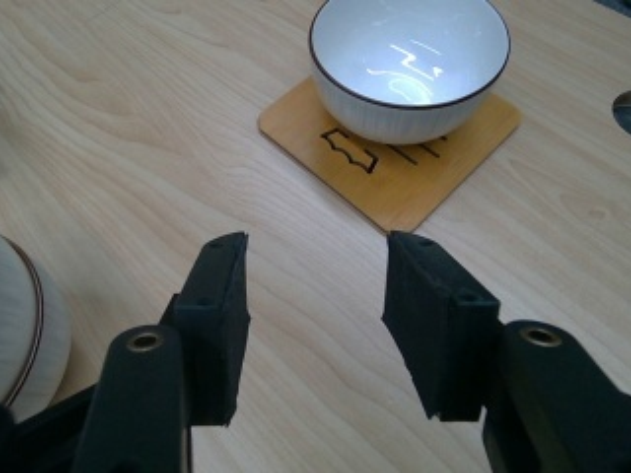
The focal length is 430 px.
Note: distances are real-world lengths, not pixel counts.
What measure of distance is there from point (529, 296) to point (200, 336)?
24.1 cm

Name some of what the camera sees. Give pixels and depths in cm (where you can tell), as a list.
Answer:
- orange coaster (419, 172): 29.4 cm
- small white bowl (407, 66)

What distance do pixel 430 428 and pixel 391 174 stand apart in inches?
6.16

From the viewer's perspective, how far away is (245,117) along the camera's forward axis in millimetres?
318

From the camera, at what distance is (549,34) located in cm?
35.8

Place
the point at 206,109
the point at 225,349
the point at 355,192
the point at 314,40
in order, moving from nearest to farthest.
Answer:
the point at 225,349, the point at 314,40, the point at 355,192, the point at 206,109

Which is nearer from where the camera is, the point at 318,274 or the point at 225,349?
the point at 225,349

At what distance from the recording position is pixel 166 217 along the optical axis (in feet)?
0.92

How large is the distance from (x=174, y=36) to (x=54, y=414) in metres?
0.36

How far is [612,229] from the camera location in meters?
0.28

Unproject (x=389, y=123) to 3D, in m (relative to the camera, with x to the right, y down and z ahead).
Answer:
(0.041, -0.064, 0.245)

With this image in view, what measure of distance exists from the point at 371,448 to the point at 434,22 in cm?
25.2

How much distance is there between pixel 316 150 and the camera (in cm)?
30.0

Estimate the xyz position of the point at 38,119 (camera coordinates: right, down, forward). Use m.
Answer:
(-0.215, -0.091, 0.316)

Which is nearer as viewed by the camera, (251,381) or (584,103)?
(251,381)

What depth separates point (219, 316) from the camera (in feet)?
0.23

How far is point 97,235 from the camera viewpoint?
10.79 inches

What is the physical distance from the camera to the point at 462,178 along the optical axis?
0.29 metres
